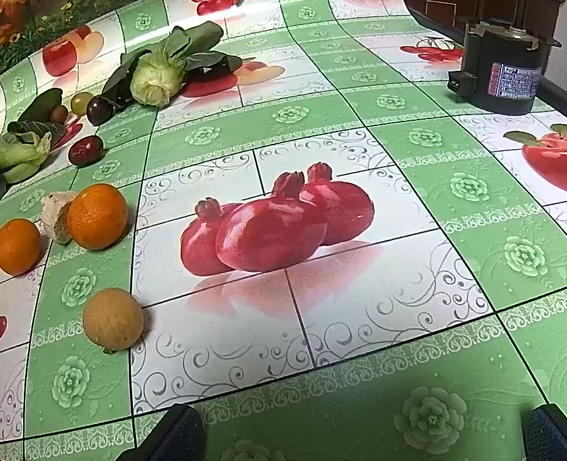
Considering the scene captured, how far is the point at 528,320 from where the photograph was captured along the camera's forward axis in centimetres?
11.6

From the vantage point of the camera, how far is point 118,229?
0.575 feet

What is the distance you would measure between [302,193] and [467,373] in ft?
0.37

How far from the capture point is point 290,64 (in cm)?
32.8

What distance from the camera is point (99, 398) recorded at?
0.406ft

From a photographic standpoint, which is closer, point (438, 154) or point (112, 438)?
point (112, 438)

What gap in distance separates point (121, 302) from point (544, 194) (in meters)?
0.20

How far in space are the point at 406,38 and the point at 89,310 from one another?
1.274 feet

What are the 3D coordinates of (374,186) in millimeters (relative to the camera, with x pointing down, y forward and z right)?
(-21, 181, 43)

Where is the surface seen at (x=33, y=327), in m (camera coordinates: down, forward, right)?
(0.039, 0.154, -0.124)

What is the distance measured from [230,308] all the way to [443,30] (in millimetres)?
392

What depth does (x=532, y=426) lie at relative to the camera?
0.270ft

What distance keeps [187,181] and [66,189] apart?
0.10m

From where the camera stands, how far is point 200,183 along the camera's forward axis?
207 millimetres

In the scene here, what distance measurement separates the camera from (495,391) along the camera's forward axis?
101 millimetres

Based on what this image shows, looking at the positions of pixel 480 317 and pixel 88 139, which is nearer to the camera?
pixel 480 317

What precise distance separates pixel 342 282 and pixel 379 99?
0.16 m

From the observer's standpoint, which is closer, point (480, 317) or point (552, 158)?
point (480, 317)

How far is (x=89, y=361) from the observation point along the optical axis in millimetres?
136

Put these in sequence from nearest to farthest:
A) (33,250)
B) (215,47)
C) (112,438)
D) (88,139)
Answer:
(112,438), (33,250), (88,139), (215,47)

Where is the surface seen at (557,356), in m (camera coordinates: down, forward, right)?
(0.041, 0.103, 0.094)

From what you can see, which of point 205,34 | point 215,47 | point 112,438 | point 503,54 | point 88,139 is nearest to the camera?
point 112,438

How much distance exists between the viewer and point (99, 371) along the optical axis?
0.13 metres
